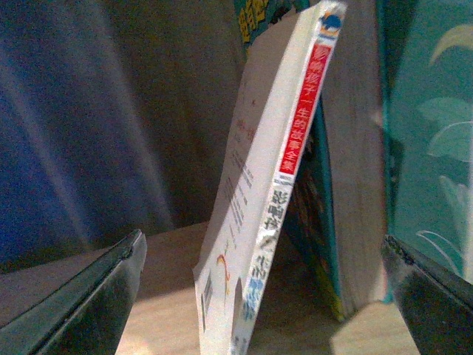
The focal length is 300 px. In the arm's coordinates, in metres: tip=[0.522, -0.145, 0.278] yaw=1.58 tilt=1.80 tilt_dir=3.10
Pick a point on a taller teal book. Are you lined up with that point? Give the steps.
Taller teal book: pixel (432, 148)
Spot straight below the gripper: below the image
Error right in the image ~ 0.086 m
Error up in the image ~ 0.043 m
Image right, in the arm's axes = (cos(yaw), sin(yaw)) = (cos(1.58), sin(1.58)) = (-0.009, 1.000)
Image up, in the arm's axes = (-sin(yaw), cos(yaw)) = (-1.000, -0.009)
Move = error right * image right + error up * image up = 0.086 * (-0.009, 1.000) + 0.043 * (-1.000, -0.009) = (-0.044, 0.086) m
New position = tip + move = (0.522, -0.145) + (-0.044, 0.086) = (0.478, -0.059) m
Distance to move = sqrt((-0.044)**2 + 0.086**2) = 0.097 m
Lined up (within 0.02 m)? 0.097 >= 0.02, so no
